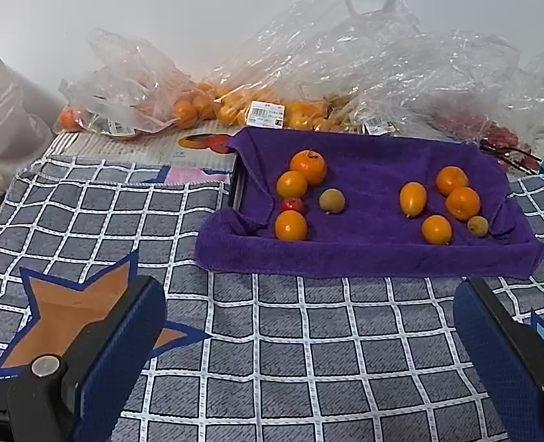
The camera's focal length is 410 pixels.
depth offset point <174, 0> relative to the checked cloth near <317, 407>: 26.5 cm.
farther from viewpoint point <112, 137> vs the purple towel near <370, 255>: Point <112, 137>.
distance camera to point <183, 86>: 54.2 cm.
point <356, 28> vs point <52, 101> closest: Point <356, 28>.
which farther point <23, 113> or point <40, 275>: Point <23, 113>.
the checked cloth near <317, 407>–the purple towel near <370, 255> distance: 15.3 cm.
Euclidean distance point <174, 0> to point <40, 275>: 44.0 cm.
